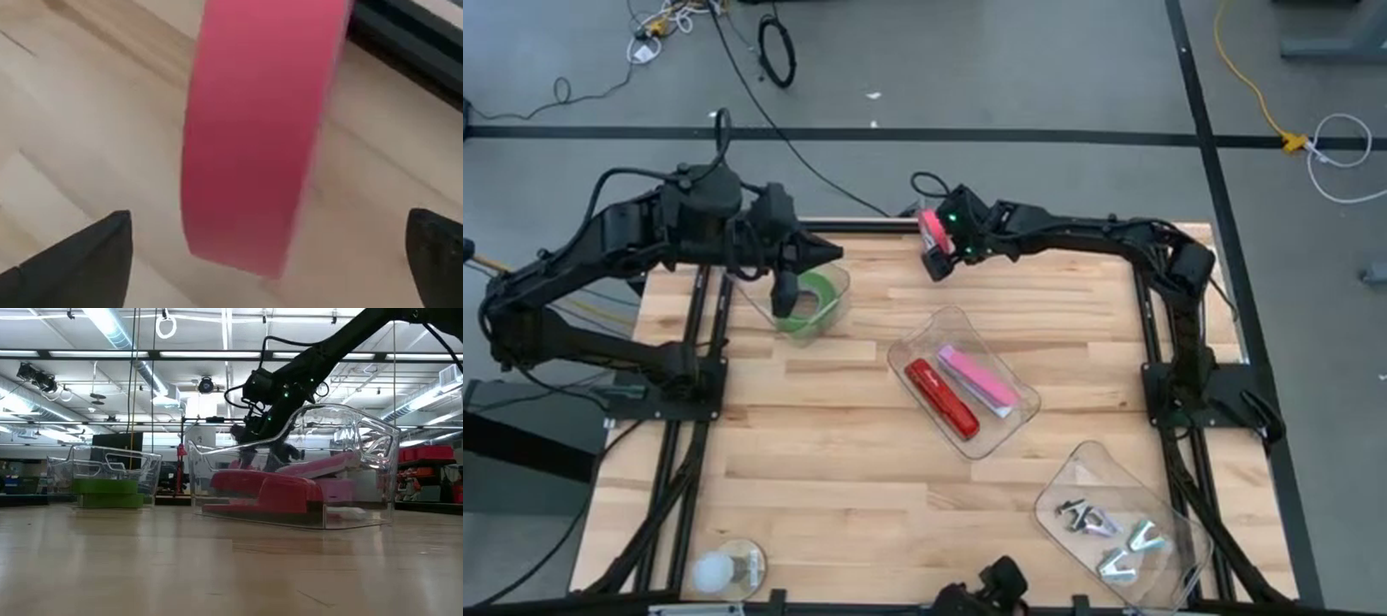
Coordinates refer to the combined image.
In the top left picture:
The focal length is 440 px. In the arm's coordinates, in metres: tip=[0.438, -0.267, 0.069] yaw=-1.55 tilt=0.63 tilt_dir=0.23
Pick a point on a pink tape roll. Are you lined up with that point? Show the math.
Pink tape roll: pixel (268, 83)
Spot straight below the gripper: (273, 228)
Error right in the image: about 0.001 m
Error up in the image: about 0.022 m
Image right, in the arm's axes = (cos(yaw), sin(yaw)) = (cos(-1.55), sin(-1.55)) = (0.021, -1.000)
Image up, in the arm's axes = (-sin(yaw), cos(yaw)) = (1.000, 0.021)
Move = error right * image right + error up * image up = 0.001 * (0.021, -1.000) + 0.022 * (1.000, 0.021) = (0.022, -0.001) m
Goal = tip + move = (0.438, -0.267) + (0.022, -0.001) = (0.460, -0.268) m
Length of the move = sqrt(0.022^2 + (-0.001)^2) = 0.022 m
Lined up (within 0.02 m)? 0.022 >= 0.02, so no
